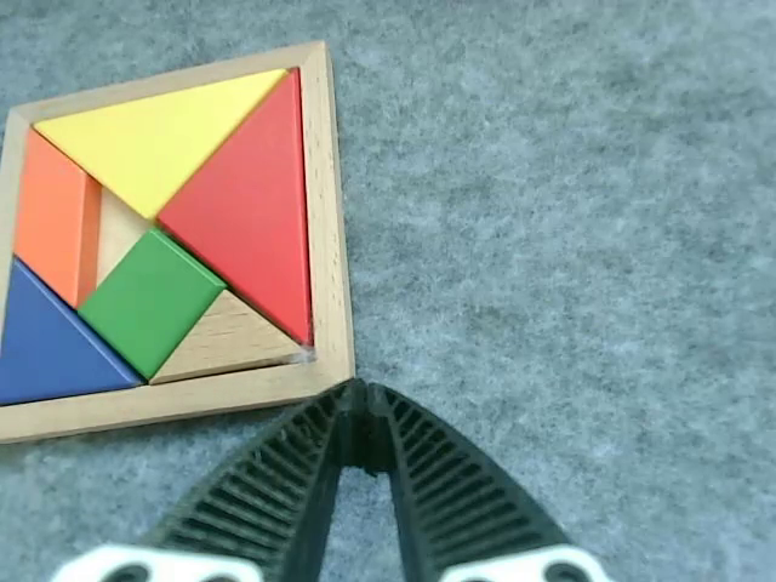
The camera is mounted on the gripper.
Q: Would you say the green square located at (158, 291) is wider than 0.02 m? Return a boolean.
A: True
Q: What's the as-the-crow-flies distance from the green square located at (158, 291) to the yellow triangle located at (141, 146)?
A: ~0.052 m.
